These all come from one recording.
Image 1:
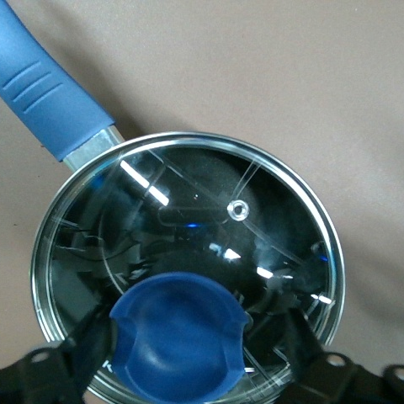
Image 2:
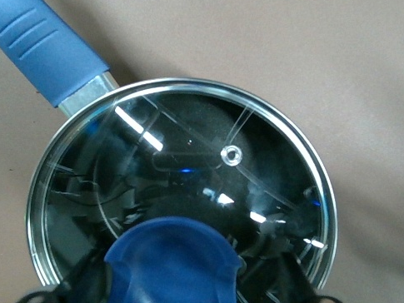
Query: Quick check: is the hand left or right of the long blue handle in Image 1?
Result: Right
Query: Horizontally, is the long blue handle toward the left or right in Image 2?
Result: Left
